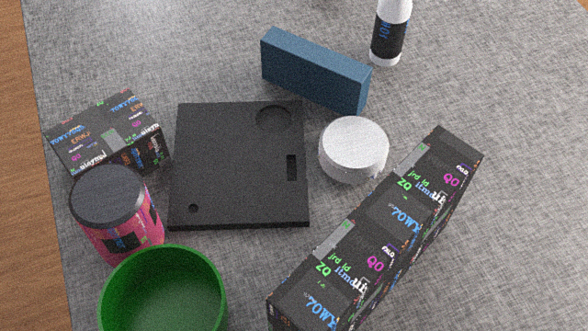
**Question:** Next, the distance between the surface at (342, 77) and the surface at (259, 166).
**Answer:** 14.9 cm.

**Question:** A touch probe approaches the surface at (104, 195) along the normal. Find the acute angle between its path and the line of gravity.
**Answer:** 0°.

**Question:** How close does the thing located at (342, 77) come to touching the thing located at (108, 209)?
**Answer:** 24.6 cm.

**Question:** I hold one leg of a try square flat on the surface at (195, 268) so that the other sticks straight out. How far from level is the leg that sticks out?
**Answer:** 4°.

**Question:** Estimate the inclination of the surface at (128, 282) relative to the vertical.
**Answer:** 3°.

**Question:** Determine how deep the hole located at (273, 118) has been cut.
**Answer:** 0.7 cm.

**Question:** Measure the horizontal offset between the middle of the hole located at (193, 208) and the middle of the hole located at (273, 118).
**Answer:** 15.9 cm.

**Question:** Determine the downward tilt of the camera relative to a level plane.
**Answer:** 57°.

